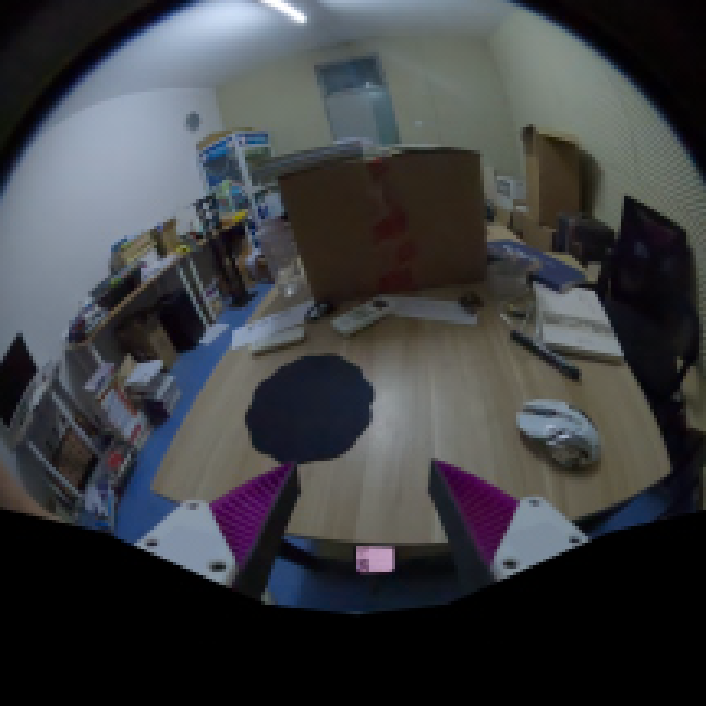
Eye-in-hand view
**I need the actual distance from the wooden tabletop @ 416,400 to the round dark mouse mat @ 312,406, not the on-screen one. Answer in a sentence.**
The vector from the wooden tabletop @ 416,400 to the round dark mouse mat @ 312,406 has a length of 15.2 centimeters.

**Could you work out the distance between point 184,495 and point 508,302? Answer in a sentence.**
A straight line from point 184,495 to point 508,302 would be 67.8 centimeters long.

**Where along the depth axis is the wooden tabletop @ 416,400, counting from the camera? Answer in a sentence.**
The wooden tabletop @ 416,400 sits 38.5 centimeters from the camera.

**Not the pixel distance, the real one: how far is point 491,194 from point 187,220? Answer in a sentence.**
Taking depth into account, point 491,194 and point 187,220 are 359.6 centimeters apart.

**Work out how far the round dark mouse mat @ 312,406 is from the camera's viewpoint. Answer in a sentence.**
Looking through the camera, the round dark mouse mat @ 312,406 is about 41.6 centimeters away.

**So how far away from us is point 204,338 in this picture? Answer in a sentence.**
The distance between the lens and point 204,338 is 220.3 centimeters.

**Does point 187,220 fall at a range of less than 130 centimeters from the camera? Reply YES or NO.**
NO

